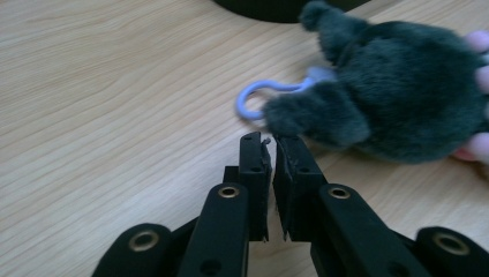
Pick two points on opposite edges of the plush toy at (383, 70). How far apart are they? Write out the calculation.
Physical size ≈ 5.8 cm
Endpoints: (365, 152), (394, 21)
Apparent size = √((394 − 365)² + (152 − 21)²) = 134 px
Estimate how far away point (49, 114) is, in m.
0.142
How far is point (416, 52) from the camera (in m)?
0.096
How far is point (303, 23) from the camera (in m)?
0.144
